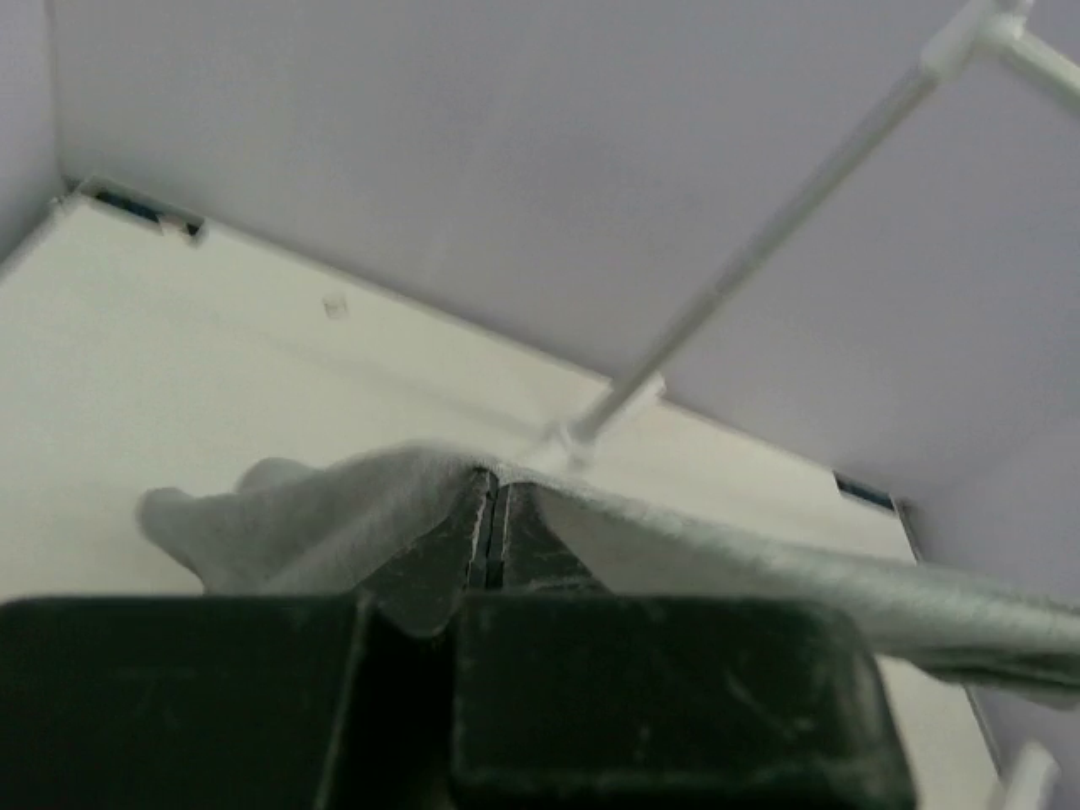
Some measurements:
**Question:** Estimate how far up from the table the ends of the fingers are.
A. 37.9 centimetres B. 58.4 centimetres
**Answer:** A.

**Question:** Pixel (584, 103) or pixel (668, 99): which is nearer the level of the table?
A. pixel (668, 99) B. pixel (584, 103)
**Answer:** B.

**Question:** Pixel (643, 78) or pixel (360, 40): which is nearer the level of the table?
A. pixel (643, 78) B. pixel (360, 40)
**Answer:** B.

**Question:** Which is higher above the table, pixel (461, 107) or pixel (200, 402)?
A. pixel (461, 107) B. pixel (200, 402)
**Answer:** A.

